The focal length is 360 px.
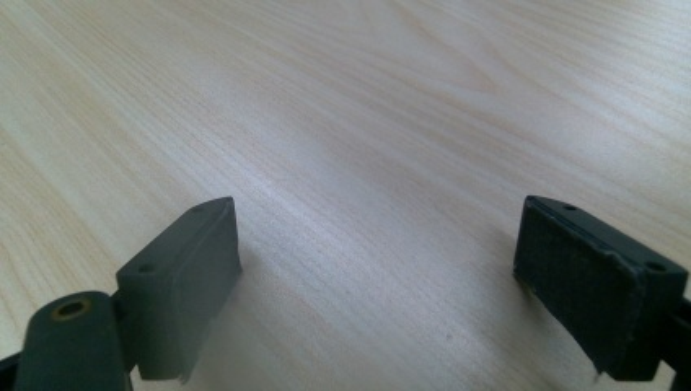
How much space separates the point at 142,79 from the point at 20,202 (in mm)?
60

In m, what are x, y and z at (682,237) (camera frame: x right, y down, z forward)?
(0.100, 0.013, 0.105)

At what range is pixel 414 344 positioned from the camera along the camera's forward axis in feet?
0.30

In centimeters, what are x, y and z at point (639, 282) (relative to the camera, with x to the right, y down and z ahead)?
(4.8, 1.4, 5.7)

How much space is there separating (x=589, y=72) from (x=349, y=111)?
96 millimetres

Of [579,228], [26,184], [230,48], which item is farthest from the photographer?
[230,48]

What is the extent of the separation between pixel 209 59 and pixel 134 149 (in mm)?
48

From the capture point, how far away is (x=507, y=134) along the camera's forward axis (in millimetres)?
124

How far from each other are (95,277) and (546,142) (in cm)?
14.9

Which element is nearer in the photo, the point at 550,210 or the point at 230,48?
the point at 550,210

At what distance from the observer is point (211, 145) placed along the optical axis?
4.83 inches

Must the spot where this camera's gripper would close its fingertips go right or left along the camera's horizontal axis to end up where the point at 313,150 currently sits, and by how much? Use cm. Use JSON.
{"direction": "left", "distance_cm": 1.9}

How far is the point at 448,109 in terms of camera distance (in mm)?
129

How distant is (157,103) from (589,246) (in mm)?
141

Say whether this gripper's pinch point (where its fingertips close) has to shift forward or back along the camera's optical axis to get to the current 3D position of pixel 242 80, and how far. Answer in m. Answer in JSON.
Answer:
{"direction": "forward", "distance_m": 0.025}

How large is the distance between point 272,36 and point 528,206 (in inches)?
4.79

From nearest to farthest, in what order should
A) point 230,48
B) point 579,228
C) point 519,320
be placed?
point 579,228, point 519,320, point 230,48

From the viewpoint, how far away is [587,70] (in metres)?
0.14

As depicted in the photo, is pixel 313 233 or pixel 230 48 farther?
pixel 230 48

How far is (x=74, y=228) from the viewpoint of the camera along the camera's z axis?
10.8cm

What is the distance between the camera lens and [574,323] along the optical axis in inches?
2.80

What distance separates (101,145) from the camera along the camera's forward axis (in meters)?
0.12

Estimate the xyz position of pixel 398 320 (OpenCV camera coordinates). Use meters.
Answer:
(0.014, 0.034, 0.095)

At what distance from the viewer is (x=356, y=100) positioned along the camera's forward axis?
0.433 feet

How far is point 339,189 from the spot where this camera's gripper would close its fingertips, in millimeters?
13

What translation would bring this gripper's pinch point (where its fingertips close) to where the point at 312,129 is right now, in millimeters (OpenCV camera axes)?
(-20, -30, 13)

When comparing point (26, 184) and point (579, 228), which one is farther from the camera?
point (26, 184)
